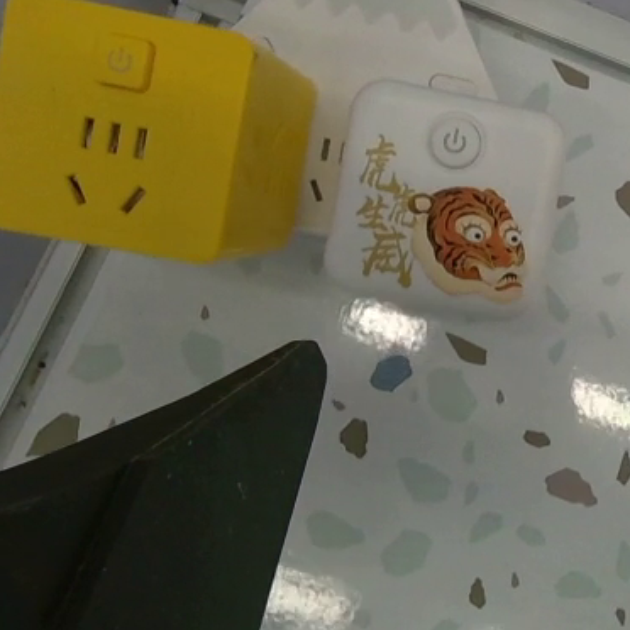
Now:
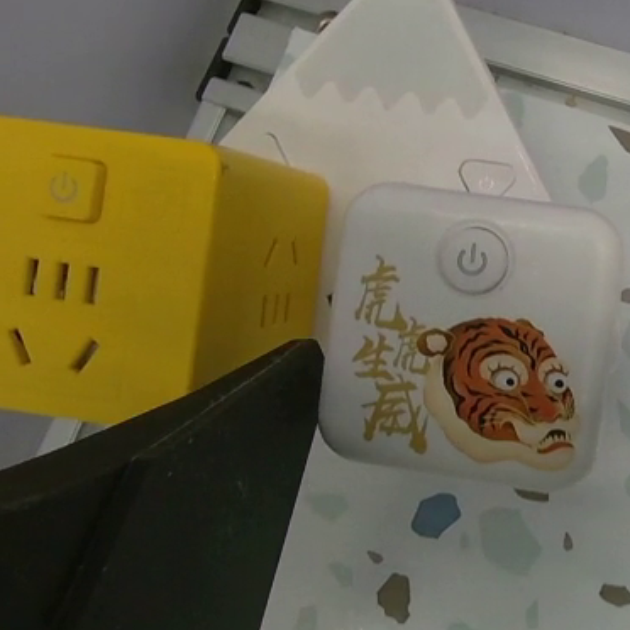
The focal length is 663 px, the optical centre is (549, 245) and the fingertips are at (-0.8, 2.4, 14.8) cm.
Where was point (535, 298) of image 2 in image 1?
[500, 175]
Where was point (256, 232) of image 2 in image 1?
[269, 116]
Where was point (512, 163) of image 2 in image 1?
[474, 80]
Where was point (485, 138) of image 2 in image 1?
[452, 57]
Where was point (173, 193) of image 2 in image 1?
[213, 73]
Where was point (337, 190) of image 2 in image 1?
[325, 91]
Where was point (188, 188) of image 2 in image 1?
[227, 70]
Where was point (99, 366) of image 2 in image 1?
[145, 210]
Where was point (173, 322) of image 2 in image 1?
[210, 178]
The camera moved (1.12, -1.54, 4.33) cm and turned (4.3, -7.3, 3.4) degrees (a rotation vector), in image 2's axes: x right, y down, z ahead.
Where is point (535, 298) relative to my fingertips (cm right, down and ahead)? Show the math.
In image 1: (500, 175)
Lens distortion: small
Corrected for the turn = (500, 175) rotated by (-4.3, 7.3, -3.4) degrees = (582, 226)
Shift in y = 226 - 298 = -72 px
Pixels from centre = 226 - 245 = -19 px
Depth = (focal length · move down - pixels from centre · move ahead) / shift = (663 · (-1.54) - (-19) · 4.33) / (-72) = (-1021.02 - (-82.27)) / (-72) = -938.75 / (-72) = 13.0 cm
Right of the camera = (x - centre x) · depth / focal length = (535 - 549) · 13.0 / 663 = -0.3 cm
Down from the camera = (y - centre y) · depth / focal length = (298 - 245) · 13.0 / 663 = 1.0 cm
From the fingertips = (right, down, depth) - fingertips = (-0.3, 1.0, 13.0) - (-0.8, 2.4, 14.8) = (0.5, -1.4, -1.8) cm
Would closing now pinch that exact spot? no
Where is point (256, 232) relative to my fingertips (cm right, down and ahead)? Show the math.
In image 1: (269, 116)
Lens distortion: small
Corrected for the turn = (269, 116) rotated by (-4.3, 7.3, -3.4) degrees = (361, 185)
Shift in x = 361 - 256 = 105 px
Pixels from centre = 361 - 549 = -188 px
Depth = (focal length · move right - pixels from centre · move ahead) / shift = (663 · 1.12 - (-188) · 4.33) / 105 = (742.56 - (-814.04)) / 105 = 1556.6 / 105 = 14.8 cm
Right of the camera = (x - centre x) · depth / focal length = (256 - 549) · 14.8 / 663 = -6.5 cm
Down from the camera = (y - centre y) · depth / focal length = (232 - 245) · 14.8 / 663 = -0.3 cm
From the fingertips = (right, down, depth) - fingertips = (-6.5, -0.3, 14.8) - (-0.8, 2.4, 14.8) = (-5.7, -2.7, 0.0) cm
Would closing now pinch that exact spot? no
